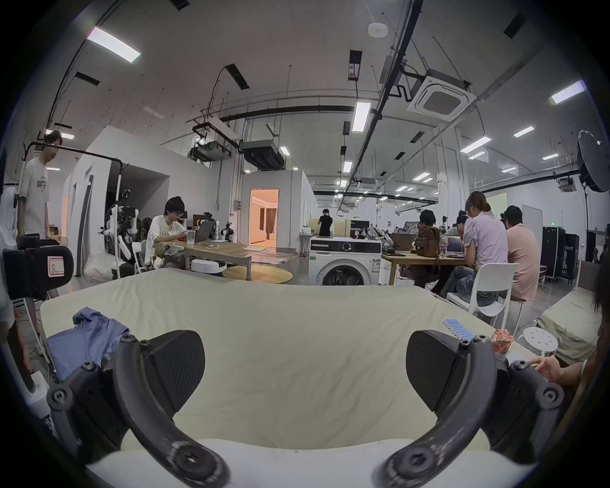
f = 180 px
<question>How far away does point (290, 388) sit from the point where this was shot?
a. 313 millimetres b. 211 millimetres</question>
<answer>a. 313 millimetres</answer>
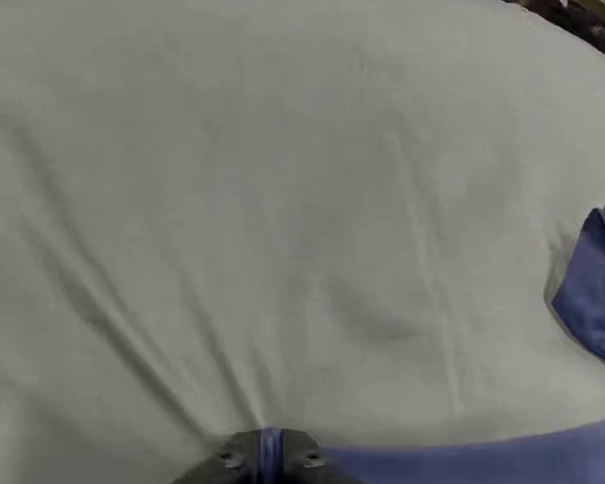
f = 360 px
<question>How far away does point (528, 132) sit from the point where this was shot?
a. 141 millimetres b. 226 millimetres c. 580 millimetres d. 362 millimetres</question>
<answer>b. 226 millimetres</answer>
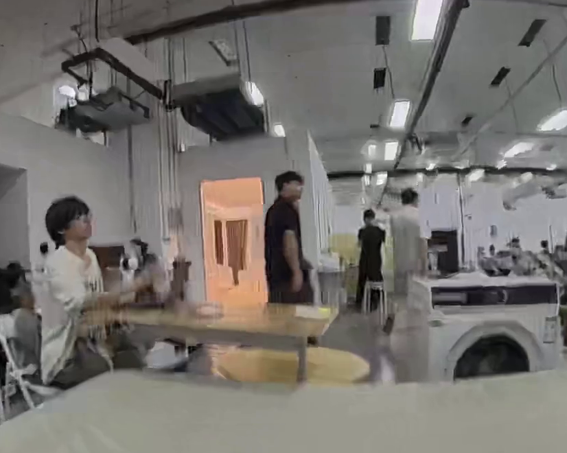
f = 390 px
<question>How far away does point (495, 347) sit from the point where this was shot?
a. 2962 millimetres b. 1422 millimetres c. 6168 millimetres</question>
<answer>b. 1422 millimetres</answer>
